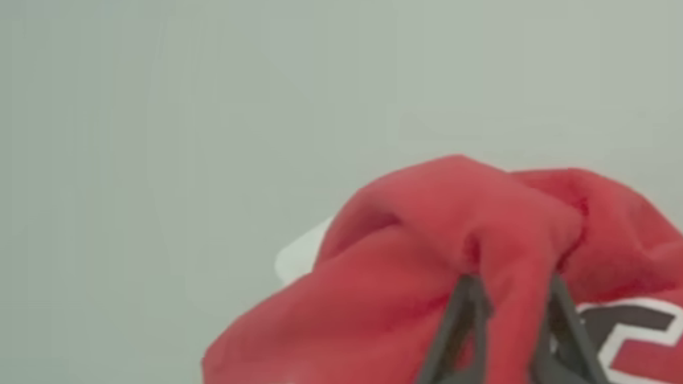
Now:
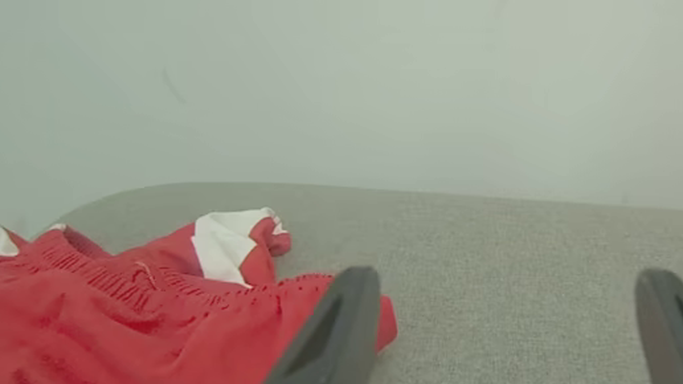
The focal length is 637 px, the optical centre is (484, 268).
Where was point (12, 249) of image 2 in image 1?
out of view
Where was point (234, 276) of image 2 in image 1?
out of view
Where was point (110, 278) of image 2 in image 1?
out of view
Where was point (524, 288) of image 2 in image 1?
out of view
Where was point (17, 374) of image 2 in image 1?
out of view
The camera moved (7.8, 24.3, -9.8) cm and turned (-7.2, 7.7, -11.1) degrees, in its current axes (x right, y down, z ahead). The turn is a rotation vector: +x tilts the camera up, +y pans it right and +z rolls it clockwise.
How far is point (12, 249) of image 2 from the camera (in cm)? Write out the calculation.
In image 1: out of view, so can't triangulate
Estimated depth: about 33.3 cm
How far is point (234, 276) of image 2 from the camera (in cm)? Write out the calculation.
In image 1: out of view, so can't triangulate
Estimated depth: about 33.3 cm
